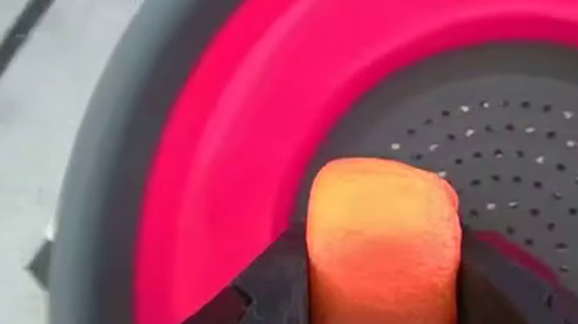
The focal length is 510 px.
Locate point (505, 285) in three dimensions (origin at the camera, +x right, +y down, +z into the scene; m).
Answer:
(0.032, 0.018, 0.073)

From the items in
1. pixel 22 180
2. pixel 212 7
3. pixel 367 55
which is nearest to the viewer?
pixel 212 7

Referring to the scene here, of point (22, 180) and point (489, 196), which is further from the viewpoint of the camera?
point (22, 180)

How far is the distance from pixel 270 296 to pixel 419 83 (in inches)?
4.44

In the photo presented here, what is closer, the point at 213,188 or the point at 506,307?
the point at 506,307

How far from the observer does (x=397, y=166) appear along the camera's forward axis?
3.75 inches

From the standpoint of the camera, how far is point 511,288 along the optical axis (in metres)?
0.07

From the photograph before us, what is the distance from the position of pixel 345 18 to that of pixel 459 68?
50 millimetres

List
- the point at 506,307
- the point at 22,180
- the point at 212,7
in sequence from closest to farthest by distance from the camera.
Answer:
1. the point at 506,307
2. the point at 212,7
3. the point at 22,180

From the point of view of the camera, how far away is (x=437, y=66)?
16.0 centimetres

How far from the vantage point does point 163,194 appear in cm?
12.5

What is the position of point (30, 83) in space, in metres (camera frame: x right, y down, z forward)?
(-0.739, -0.227, 1.511)

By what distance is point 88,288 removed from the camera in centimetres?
11.1

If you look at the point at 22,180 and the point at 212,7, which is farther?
the point at 22,180

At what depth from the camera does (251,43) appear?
12.8cm

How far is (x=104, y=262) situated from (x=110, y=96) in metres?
0.04

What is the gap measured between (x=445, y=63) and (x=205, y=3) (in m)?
0.08

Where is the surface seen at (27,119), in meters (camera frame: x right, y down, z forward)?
(-0.738, -0.121, 1.492)

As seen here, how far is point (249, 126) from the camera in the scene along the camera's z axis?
13.7cm

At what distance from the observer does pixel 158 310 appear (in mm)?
123

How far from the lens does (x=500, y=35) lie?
0.15 metres

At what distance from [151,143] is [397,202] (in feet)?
0.20
